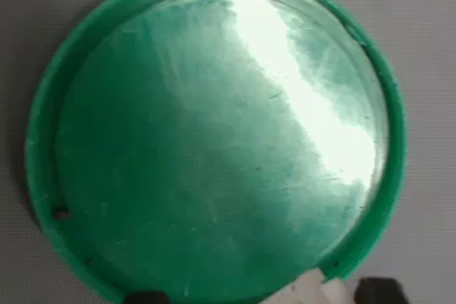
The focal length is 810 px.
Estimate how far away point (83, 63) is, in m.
0.180
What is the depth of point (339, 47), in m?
0.187
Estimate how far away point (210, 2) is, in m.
0.180
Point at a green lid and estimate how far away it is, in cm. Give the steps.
Location: (216, 139)
Opposite edges: (34, 206), (390, 72)
Apparent size = √((390 - 34)² + (206 - 72)²) = 380 px
Real size ≈ 8.7 cm
Depth = focal length × real size / apparent size = 810 × 8.7 / 380 = 18.5 cm
